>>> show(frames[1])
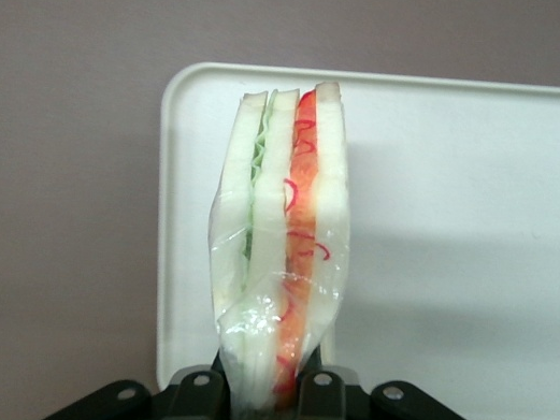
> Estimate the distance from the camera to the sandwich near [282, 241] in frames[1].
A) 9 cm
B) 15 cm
B)
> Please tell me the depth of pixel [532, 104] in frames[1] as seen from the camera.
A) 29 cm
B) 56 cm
A)
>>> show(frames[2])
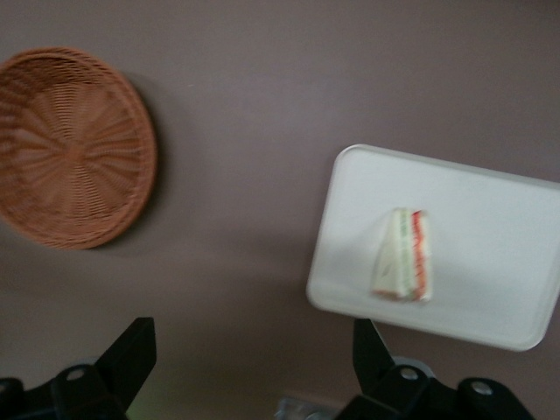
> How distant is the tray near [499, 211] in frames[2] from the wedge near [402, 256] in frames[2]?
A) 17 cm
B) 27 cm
A)
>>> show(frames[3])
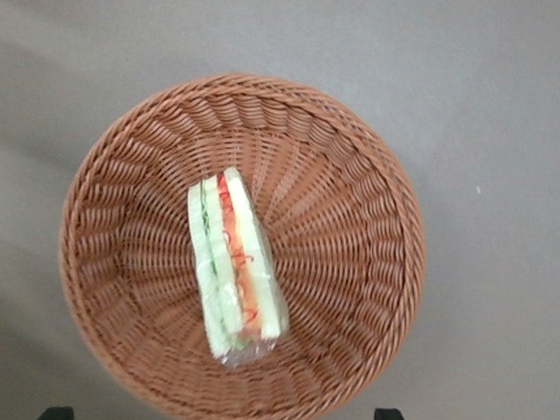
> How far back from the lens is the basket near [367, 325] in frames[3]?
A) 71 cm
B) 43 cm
B)
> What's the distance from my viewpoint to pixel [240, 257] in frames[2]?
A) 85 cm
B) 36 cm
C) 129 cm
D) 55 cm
D)
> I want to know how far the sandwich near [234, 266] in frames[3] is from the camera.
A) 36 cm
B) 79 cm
A)
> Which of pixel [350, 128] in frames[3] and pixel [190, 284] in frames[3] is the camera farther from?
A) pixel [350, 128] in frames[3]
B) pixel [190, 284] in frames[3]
B)
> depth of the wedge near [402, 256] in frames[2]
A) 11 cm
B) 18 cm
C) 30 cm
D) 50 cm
D)
